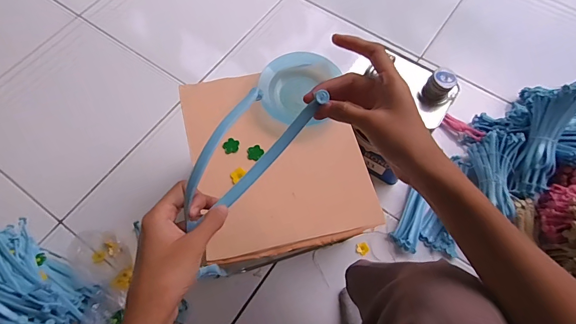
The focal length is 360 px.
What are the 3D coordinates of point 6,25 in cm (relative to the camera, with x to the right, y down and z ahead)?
(-101.5, -49.3, 130.6)

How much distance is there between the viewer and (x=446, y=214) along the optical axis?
0.305 meters

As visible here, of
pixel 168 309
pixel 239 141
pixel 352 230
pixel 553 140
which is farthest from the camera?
pixel 553 140

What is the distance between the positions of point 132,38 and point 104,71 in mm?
164

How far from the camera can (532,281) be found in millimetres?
277

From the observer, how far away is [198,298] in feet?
2.150

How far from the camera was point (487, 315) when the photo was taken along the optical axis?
0.291m

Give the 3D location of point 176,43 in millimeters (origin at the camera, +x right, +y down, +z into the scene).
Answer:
(-320, -337, 1035)

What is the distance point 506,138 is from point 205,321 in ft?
2.194

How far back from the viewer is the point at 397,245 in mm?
696

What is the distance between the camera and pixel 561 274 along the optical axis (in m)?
0.283

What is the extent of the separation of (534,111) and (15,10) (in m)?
1.664

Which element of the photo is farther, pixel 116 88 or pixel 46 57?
pixel 116 88

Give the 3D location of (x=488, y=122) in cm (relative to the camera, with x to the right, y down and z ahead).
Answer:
(42.5, -8.3, 76.7)

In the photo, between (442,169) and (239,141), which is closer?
(442,169)

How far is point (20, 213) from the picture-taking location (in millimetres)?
964

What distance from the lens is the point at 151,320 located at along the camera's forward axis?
0.833 ft

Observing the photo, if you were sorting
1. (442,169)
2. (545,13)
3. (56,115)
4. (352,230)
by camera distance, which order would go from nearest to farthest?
(442,169) < (352,230) < (545,13) < (56,115)

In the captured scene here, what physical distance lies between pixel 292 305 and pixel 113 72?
0.875 m

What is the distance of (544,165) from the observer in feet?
2.242

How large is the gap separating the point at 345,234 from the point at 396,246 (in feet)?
0.886

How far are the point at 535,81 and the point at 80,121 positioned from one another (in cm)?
132.6

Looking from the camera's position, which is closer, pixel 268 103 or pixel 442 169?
pixel 442 169
